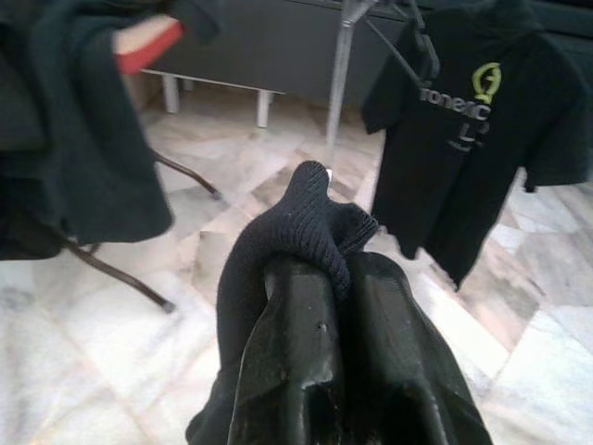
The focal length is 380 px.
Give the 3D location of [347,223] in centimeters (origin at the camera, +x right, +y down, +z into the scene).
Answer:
(1.3, 0.0, 10.0)

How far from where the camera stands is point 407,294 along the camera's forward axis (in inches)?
2.91

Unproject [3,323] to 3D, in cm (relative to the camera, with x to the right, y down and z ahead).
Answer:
(-69.0, 23.0, 87.0)

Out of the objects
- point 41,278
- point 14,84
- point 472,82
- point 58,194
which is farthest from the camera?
point 41,278

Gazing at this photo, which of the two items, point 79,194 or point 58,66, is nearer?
point 58,66

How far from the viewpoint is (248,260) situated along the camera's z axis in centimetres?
9.0

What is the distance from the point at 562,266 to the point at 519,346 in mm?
444

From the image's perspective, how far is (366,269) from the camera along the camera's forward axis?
0.079m

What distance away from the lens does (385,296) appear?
70mm

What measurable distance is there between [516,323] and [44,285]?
4.224 feet

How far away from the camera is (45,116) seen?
0.956 feet

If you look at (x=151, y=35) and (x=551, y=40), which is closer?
(x=151, y=35)

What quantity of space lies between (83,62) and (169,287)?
782 mm

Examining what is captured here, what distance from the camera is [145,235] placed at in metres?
0.427

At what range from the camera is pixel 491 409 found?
0.887 m

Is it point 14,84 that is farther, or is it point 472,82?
point 472,82

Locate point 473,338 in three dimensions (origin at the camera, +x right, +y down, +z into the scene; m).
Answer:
(0.468, 0.312, 1.018)

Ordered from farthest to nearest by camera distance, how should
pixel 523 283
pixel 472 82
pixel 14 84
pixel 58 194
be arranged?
1. pixel 523 283
2. pixel 472 82
3. pixel 58 194
4. pixel 14 84

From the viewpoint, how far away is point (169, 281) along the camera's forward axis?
101.5 centimetres

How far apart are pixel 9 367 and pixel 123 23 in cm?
81.6

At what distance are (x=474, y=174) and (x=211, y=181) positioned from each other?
912mm

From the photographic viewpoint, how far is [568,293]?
1.196 metres

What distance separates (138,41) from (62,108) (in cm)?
11.5
